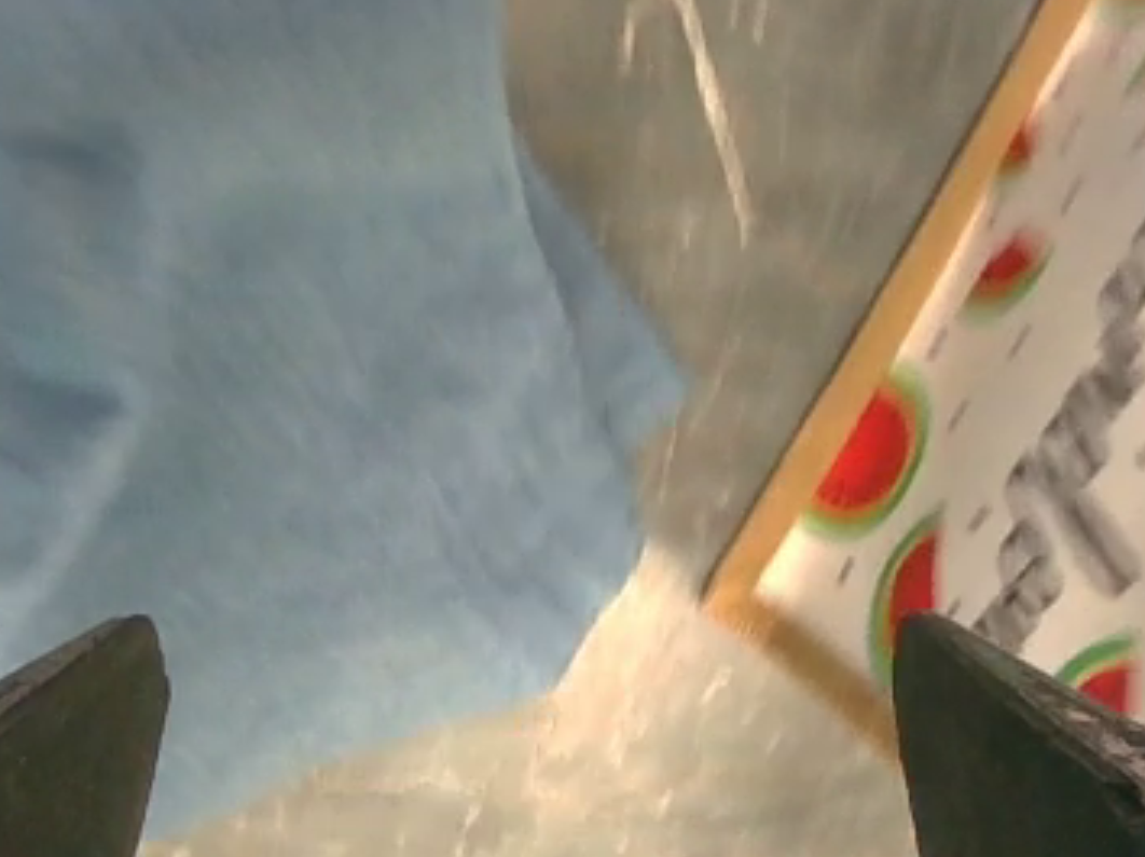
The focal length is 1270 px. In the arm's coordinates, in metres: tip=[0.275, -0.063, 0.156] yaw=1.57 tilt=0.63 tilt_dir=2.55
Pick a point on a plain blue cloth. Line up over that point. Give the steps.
Plain blue cloth: at (27, 237)
Where the gripper would land: (271, 339)
Gap right in the picture: about -0.047 m
Gap up in the picture: about 0.032 m
Picture right, in the arm's axes = (cos(yaw), sin(yaw)) = (cos(1.57), sin(1.57)) = (0.001, 1.000)
Picture up, in the arm's axes = (-sin(yaw), cos(yaw)) = (-1.000, 0.001)
Move = gap right * picture right + gap up * picture up = -0.047 * (0.001, 1.000) + 0.032 * (-1.000, 0.001) = (-0.032, -0.047) m
Goal = tip + move = (0.275, -0.063) + (-0.032, -0.047) = (0.243, -0.110) m
Distance to move = sqrt((-0.032)^2 + (-0.047)^2) = 0.057 m
Lined up already (within 0.02 m)? 0.057 >= 0.02, so no
